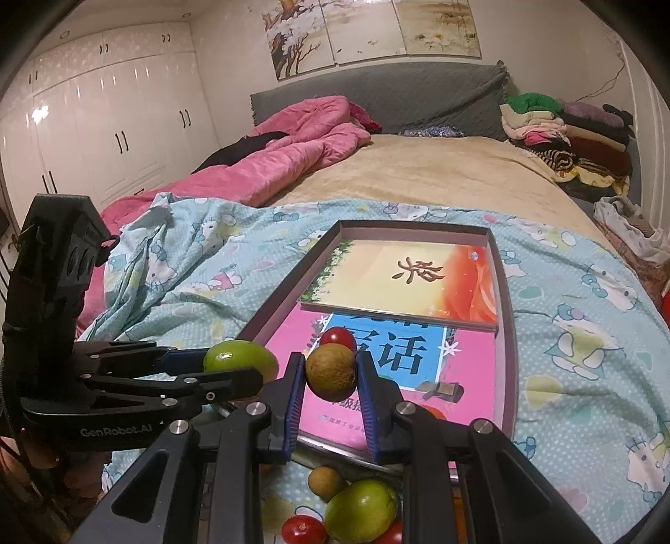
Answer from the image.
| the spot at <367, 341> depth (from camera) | 22.6 centimeters |
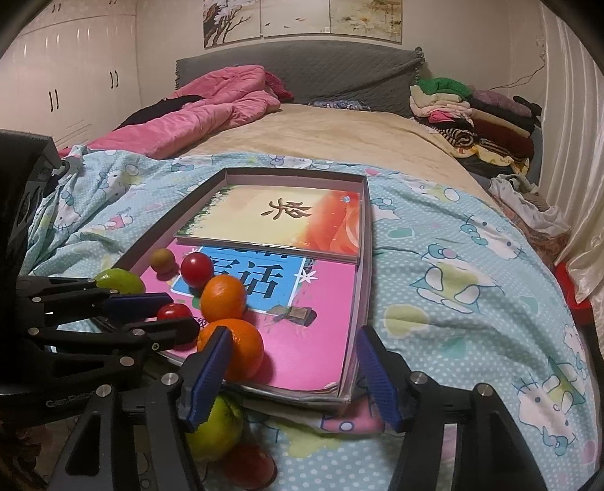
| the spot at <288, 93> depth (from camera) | 165.6 centimeters |
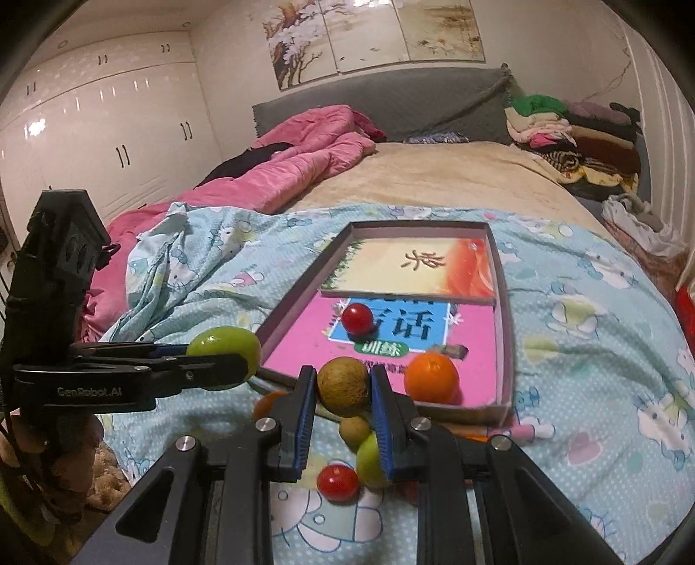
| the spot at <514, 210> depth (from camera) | 44.9 centimeters |
